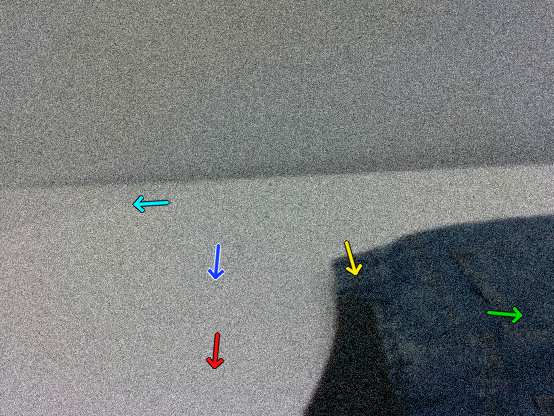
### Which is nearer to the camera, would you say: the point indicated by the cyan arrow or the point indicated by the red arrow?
The point indicated by the red arrow.

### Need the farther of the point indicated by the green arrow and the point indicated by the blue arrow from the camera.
The point indicated by the blue arrow.

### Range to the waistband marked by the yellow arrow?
~17.7 inches.

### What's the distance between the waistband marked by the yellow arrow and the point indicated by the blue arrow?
~4.9 inches.

